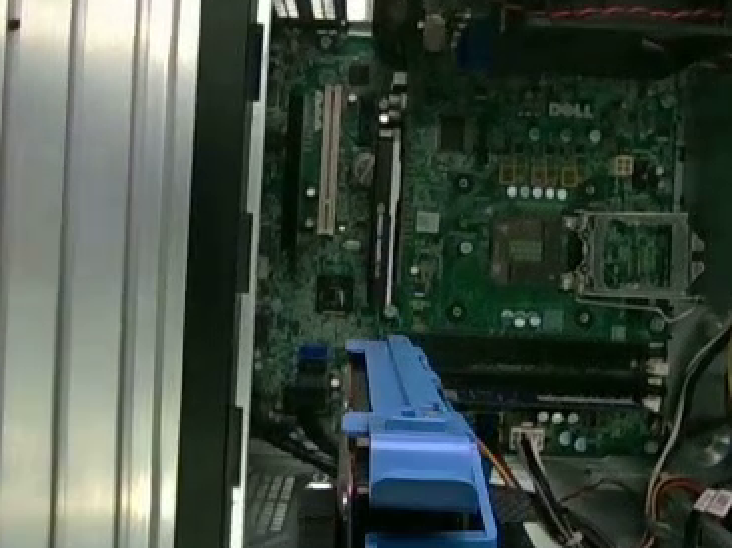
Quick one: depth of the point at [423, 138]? 46 centimeters
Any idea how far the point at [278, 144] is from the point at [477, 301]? 15 centimeters
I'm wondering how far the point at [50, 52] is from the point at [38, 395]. 21 centimeters
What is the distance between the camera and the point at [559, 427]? 47 centimeters
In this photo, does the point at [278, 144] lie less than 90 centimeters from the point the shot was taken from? yes
